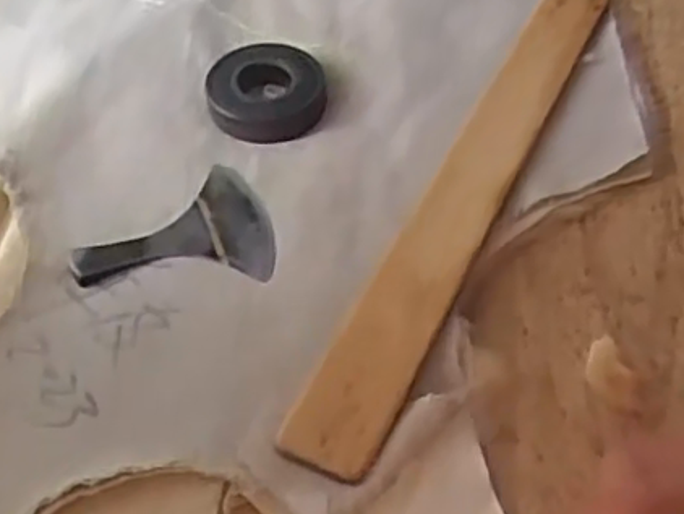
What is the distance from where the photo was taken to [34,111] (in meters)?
0.67

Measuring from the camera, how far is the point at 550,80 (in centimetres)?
70.2

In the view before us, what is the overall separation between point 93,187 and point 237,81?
131mm

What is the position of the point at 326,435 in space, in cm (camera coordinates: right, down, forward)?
(-0.8, 9.6, 50.2)

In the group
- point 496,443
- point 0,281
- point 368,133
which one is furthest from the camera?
point 368,133

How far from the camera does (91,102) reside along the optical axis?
68.7 centimetres

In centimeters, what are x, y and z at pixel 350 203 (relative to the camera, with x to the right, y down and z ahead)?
(0.6, -3.7, 64.1)

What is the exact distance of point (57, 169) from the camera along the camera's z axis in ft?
2.08

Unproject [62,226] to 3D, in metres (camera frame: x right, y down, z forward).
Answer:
(-0.183, -0.020, 0.608)

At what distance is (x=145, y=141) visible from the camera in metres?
0.66

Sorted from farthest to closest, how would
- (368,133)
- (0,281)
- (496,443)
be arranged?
(368,133) → (0,281) → (496,443)

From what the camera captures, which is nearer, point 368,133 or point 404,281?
point 404,281

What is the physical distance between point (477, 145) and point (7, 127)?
1.083 ft

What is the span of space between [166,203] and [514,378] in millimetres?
262

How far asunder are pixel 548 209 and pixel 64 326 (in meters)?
0.33

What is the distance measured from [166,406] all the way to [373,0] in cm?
39.8

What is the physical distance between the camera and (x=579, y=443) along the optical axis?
539 mm

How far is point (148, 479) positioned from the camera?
49.0 centimetres

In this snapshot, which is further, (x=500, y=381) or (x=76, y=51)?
(x=76, y=51)

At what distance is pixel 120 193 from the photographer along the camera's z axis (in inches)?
24.88

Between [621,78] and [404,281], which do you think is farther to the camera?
[621,78]

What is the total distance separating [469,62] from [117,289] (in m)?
0.33

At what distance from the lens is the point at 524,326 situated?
58.0cm
